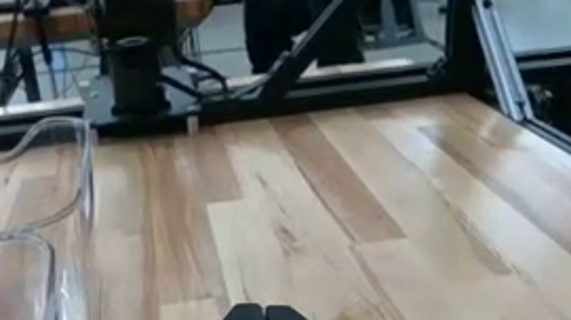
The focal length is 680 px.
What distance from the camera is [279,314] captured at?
100 mm

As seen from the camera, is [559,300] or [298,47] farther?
[298,47]

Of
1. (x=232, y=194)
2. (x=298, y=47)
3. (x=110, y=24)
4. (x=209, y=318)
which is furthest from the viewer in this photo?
(x=298, y=47)

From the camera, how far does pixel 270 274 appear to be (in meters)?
0.456

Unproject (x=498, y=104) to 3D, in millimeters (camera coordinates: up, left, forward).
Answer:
(58, -225, 768)

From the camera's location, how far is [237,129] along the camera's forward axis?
2.458ft

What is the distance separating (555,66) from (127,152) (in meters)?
0.494

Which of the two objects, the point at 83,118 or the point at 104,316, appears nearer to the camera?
the point at 104,316

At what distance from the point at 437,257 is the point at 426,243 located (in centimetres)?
2.1

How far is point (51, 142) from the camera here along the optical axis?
75.0 centimetres

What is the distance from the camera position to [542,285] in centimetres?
42.8

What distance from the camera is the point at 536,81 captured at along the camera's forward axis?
82.1 cm

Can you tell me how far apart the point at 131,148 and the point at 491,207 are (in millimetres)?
367

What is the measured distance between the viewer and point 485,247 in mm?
477

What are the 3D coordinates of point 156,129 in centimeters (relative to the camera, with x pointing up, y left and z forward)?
(3.3, 14.2, 74.3)

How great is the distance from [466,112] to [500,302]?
0.369m

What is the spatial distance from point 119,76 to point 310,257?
35.4 centimetres

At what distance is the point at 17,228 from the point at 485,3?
52.9cm

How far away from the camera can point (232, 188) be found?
597 mm

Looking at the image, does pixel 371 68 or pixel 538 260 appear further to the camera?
pixel 371 68

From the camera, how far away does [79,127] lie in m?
0.743

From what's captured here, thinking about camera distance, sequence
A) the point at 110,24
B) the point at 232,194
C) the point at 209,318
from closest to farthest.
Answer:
the point at 209,318 < the point at 232,194 < the point at 110,24

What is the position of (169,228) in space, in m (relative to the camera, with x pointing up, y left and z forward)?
(-0.054, 0.092, 0.531)
